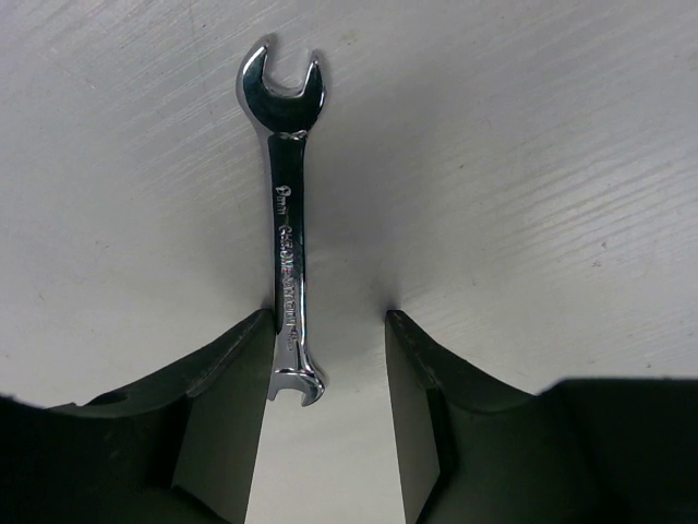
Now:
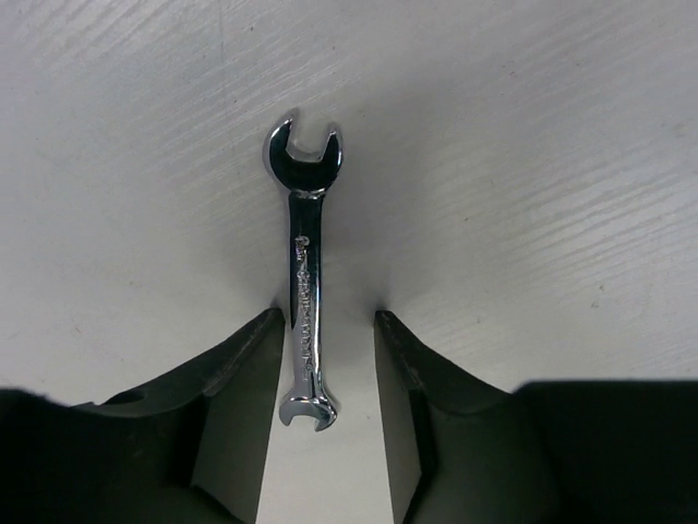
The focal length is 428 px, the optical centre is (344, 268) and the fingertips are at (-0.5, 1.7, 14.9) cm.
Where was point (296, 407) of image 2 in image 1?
[281, 380]
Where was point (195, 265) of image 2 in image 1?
[168, 223]
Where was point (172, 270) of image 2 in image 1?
[141, 228]
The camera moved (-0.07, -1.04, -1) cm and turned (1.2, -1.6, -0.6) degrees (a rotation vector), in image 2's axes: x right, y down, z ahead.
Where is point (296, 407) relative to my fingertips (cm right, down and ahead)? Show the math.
Match in image 1: (281, 380)
Lens distortion: small
Corrected for the turn = (281, 380) rotated by (-1.2, 1.6, 0.6) degrees = (292, 389)
Disparity in y = 389 − 407 = -18 px
Pixels from centre = 389 − 268 = 121 px
Depth = (focal length × move down − pixels from centre × move ahead) ÷ disparity = (428 × (-1.04) − 121 × (-1)) ÷ (-18) = (-445.12 − (-121)) ÷ (-18) = -324.12 ÷ (-18) = 18.0 cm
Right of the camera = (x − centre x) × depth ÷ focal length = (296 − 344) × 18.0 ÷ 428 = -2.0 cm
Down from the camera = (y − centre y) × depth ÷ focal length = (407 − 268) × 18.0 ÷ 428 = 5.8 cm
Offset = (right, down, depth) − fingertips = (-2.0, 5.8, 18.0) − (-0.5, 1.7, 14.9) = (-1.5, 4.1, 3.1) cm
If I closed now, would that point be between the fingertips? no
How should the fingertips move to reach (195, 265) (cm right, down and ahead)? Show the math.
Match in image 1: (168, 223)
Lens distortion: small
Corrected for the turn = (168, 223) rotated by (-1.2, 1.6, 0.6) degrees = (183, 231)
Disparity in y = 231 − 265 = -34 px
Pixels from centre = 231 − 268 = -37 px
Depth = (focal length × move down − pixels from centre × move ahead) ÷ disparity = (428 × (-1.04) − (-37) × (-1)) ÷ (-34) = (-445.12 − 37) ÷ (-34) = -482.12 ÷ (-34) = 14.2 cm
Right of the camera = (x − centre x) × depth ÷ focal length = (195 − 344) × 14.2 ÷ 428 = -4.9 cm
Down from the camera = (y − centre y) × depth ÷ focal length = (265 − 268) × 14.2 ÷ 428 = -0.1 cm
Offset = (right, down, depth) − fingertips = (-4.9, -0.1, 14.2) − (-0.5, 1.7, 14.9) = (-4.4, -1.8, -0.7) cm
If I closed now, would that point be between the fingertips? maybe
